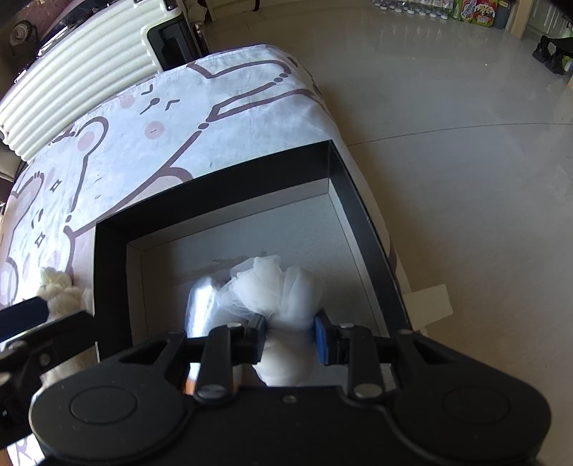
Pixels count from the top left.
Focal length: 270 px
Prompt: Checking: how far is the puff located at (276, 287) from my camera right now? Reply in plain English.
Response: Around 0.131 m.

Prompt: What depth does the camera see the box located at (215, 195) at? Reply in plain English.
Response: It's roughly 0.198 m from the lens.

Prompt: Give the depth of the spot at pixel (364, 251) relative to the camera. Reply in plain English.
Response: About 0.178 m.

